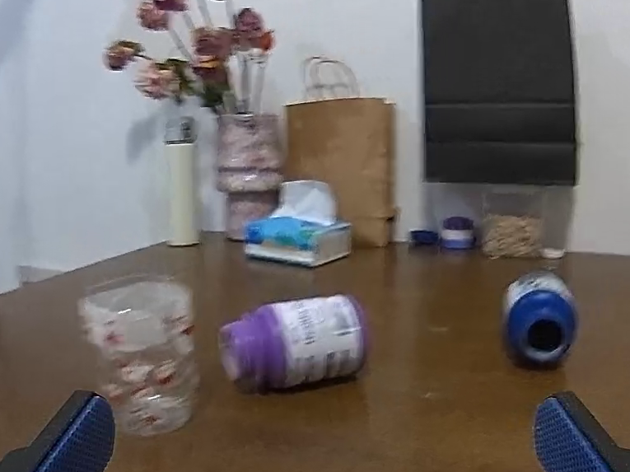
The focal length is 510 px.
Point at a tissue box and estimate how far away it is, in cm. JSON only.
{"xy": [307, 245], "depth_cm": 74.5}
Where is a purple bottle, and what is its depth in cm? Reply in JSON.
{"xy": [284, 345], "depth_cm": 35.0}
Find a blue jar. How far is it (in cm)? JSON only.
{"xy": [540, 319], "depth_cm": 37.8}
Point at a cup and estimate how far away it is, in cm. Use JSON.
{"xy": [137, 323], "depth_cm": 27.9}
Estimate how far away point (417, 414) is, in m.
0.331
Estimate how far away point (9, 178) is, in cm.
136.0
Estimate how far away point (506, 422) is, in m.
0.313
